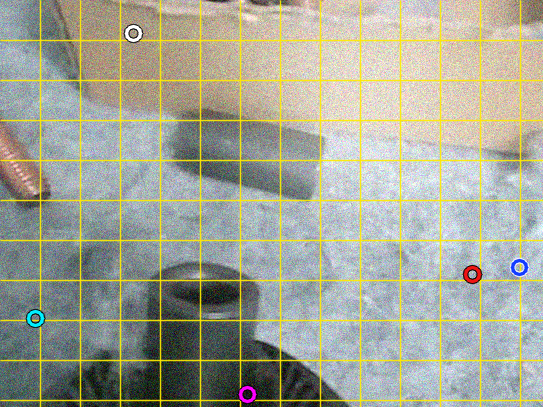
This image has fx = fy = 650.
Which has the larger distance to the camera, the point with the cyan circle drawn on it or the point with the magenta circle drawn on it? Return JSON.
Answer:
{"result": "point with the cyan circle drawn on it"}
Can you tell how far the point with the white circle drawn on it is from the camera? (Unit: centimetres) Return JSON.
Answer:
{"result_cm": 15.4}
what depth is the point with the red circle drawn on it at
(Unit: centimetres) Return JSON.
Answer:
{"result_cm": 17.1}
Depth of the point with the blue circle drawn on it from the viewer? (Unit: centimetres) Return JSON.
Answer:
{"result_cm": 17.3}
